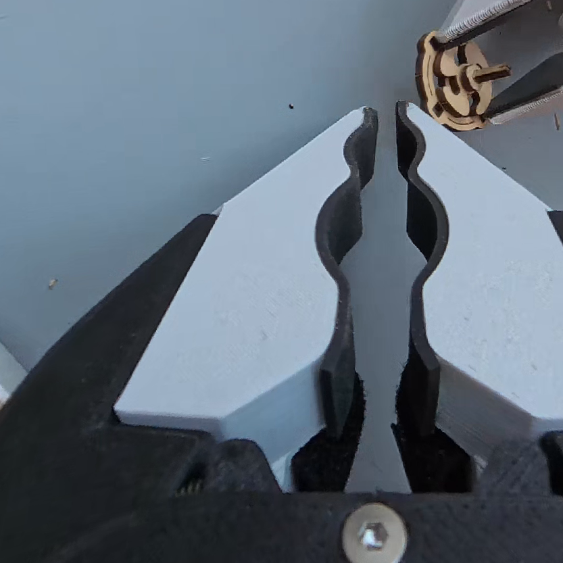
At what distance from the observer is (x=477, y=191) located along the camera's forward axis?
3.71 inches

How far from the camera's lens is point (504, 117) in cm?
13.9

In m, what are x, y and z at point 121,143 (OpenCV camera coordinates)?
(-0.037, -0.035, 0.137)

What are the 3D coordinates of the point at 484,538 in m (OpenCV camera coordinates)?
(0.019, 0.023, 0.054)

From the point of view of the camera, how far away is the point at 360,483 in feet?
0.552

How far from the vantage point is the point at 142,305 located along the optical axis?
0.087 metres

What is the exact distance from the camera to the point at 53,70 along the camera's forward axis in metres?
0.130

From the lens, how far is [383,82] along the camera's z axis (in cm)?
16.2

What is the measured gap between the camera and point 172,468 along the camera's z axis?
2.72 inches

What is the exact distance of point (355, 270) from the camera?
0.536 ft

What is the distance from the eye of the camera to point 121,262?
14.0 centimetres

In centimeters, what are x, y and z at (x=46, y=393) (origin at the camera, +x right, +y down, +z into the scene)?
(-2.7, 1.2, 7.9)
